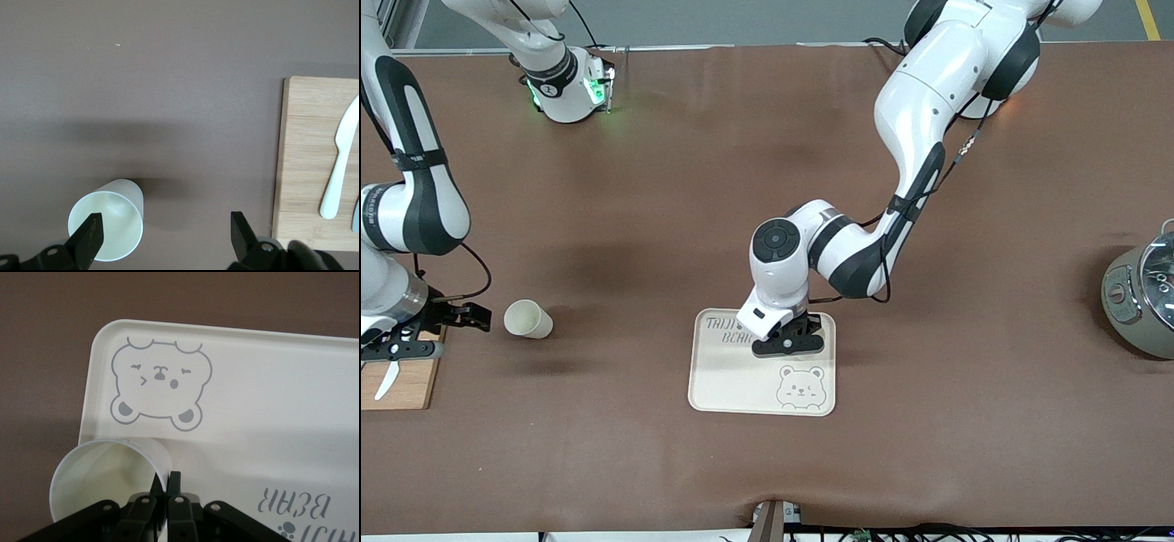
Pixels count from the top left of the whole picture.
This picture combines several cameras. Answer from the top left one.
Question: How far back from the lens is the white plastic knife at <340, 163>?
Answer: Roughly 28.9 centimeters

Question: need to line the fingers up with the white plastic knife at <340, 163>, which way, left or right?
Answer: Right

